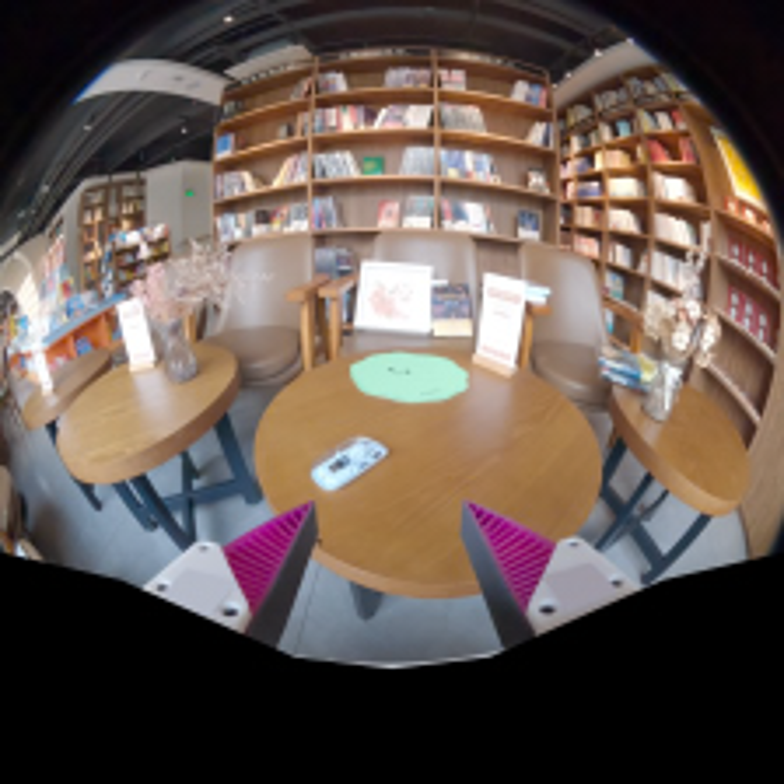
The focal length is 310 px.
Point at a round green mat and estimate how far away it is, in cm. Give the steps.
Position in the image: (411, 379)
Endpoints: (351, 378), (467, 378)
Span in pixels = 467 - 351 = 116 px
Real span: about 24.7 cm
Distance from the camera = focal length * real span / span in pixels = 310 * 24.7 / 116 = 66.0 cm
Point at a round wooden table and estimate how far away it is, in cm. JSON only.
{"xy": [456, 474], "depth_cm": 41.1}
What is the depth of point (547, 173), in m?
1.649
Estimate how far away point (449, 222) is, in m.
1.844
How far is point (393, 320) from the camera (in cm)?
117.5
